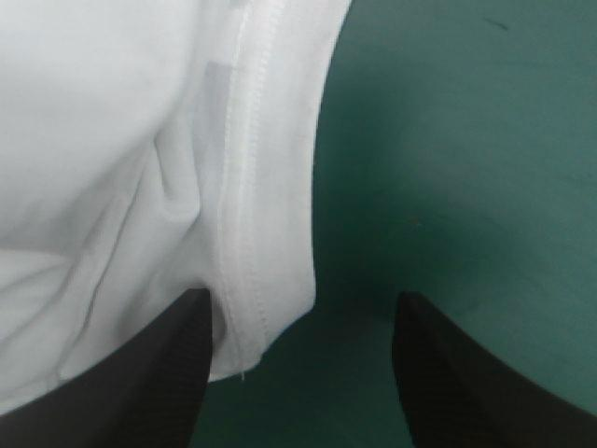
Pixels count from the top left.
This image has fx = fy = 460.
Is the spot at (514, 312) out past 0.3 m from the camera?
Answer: no
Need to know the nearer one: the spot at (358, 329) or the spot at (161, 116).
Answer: the spot at (161, 116)
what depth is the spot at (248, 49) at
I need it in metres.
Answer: 0.117 m
